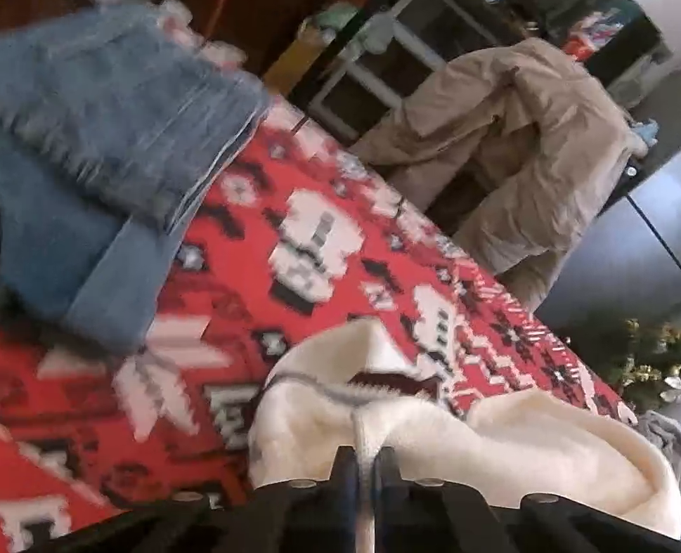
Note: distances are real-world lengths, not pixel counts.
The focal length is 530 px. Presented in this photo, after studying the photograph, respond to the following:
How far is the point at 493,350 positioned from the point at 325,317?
0.206 meters

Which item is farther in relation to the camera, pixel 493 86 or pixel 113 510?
pixel 493 86

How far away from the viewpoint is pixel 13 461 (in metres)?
0.159

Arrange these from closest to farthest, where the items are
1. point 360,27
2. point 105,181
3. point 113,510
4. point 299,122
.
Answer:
point 113,510
point 105,181
point 299,122
point 360,27

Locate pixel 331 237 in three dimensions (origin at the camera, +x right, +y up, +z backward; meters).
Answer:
(-0.007, 0.030, -0.405)

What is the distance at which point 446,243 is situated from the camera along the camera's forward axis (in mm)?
553

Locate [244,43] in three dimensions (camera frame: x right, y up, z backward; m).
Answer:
(-0.324, 0.780, -1.607)

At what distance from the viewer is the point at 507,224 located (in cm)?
111.2

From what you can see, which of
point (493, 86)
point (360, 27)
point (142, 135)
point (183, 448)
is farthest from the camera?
point (360, 27)

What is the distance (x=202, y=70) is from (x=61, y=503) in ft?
1.040

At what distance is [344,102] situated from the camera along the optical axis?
187.2 centimetres

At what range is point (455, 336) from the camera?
438 millimetres

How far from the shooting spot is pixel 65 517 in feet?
0.523

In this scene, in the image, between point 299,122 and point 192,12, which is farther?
point 192,12

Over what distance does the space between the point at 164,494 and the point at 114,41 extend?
303mm

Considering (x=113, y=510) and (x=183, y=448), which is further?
(x=183, y=448)

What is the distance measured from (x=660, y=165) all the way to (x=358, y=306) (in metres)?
1.473

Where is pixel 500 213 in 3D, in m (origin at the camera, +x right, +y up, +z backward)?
(0.351, 0.145, -1.122)

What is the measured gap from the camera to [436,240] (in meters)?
0.537

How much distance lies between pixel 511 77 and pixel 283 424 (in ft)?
3.367

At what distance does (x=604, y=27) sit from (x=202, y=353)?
1.972 m

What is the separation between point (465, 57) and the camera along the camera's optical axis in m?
1.040

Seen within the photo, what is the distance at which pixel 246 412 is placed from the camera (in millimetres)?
248
